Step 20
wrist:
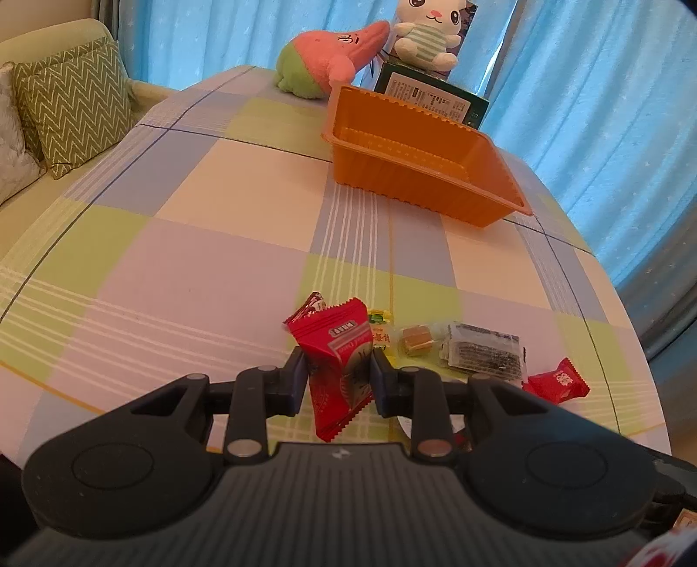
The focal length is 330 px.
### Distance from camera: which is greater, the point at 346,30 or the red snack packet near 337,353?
the point at 346,30

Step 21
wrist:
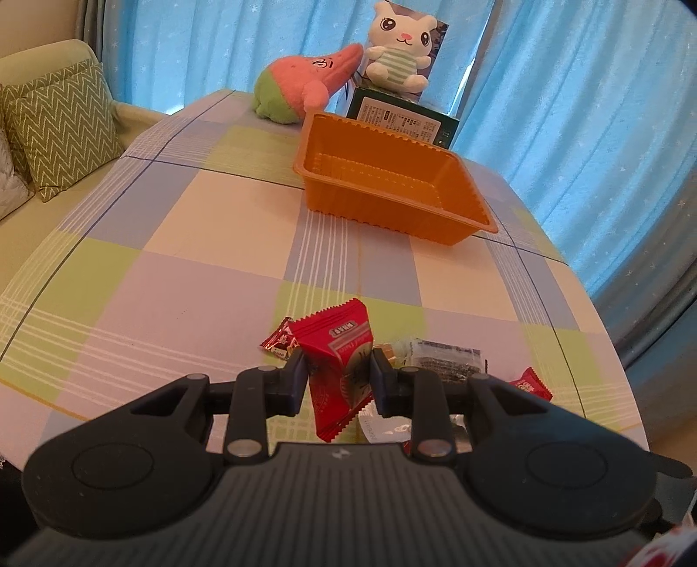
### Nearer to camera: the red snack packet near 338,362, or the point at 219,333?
the red snack packet near 338,362

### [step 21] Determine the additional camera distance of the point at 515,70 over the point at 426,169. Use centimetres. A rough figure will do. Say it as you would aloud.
fifteen centimetres

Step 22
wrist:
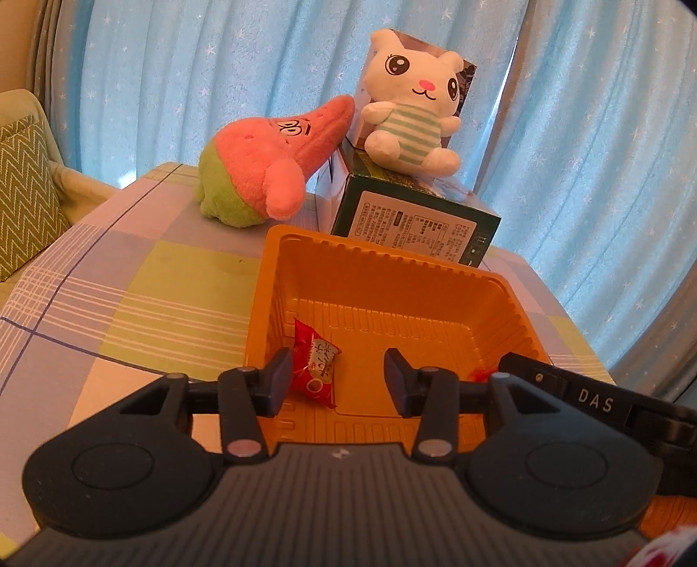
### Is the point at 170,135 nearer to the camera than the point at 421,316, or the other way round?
the point at 421,316

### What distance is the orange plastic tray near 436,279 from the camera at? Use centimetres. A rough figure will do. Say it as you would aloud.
thirty-three centimetres

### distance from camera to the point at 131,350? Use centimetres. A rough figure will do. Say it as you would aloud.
twenty-two centimetres

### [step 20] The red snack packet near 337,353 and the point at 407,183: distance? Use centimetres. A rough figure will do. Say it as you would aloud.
twenty-seven centimetres

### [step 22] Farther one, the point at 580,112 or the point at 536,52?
the point at 580,112

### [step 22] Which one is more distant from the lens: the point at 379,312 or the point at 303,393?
the point at 379,312

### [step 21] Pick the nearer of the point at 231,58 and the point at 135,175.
the point at 135,175

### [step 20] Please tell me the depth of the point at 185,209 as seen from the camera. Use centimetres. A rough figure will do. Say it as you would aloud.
twenty-seven centimetres

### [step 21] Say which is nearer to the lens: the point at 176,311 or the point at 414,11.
the point at 176,311

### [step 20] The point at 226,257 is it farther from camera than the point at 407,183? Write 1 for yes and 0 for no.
0

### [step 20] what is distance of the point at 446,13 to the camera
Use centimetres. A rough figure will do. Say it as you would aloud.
forty centimetres

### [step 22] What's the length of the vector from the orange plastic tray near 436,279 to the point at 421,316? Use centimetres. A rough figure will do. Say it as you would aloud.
five centimetres

